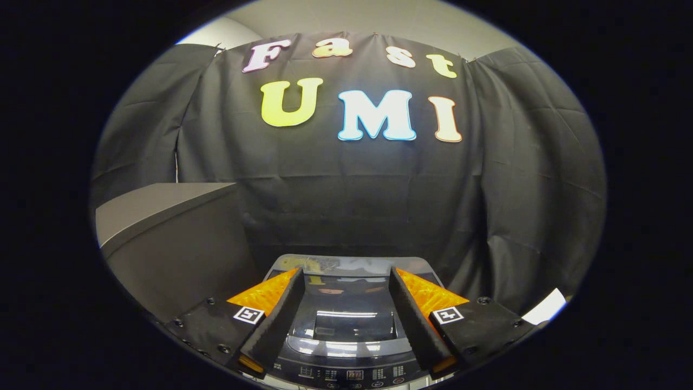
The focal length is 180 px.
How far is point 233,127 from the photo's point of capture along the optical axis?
2.154 ft

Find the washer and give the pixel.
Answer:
(346, 346)

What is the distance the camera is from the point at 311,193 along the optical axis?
2.597 ft

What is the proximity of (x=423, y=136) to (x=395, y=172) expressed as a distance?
0.802 ft

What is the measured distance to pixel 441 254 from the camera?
2.903 ft

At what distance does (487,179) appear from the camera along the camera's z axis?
67.0cm

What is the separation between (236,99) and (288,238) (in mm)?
898

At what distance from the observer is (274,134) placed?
71.8 cm

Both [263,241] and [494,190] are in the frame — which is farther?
[263,241]

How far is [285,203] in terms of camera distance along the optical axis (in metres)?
0.80

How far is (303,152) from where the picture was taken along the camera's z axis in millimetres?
747

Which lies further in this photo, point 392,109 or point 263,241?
point 263,241

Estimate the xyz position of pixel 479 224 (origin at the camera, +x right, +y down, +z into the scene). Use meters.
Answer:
(0.677, 0.132, 0.755)

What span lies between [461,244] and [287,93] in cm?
130.3

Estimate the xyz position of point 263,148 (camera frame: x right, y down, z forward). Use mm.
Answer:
(-412, -295, 728)

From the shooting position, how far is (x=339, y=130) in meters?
0.72

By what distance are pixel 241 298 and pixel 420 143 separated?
855 mm

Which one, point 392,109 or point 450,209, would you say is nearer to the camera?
point 392,109
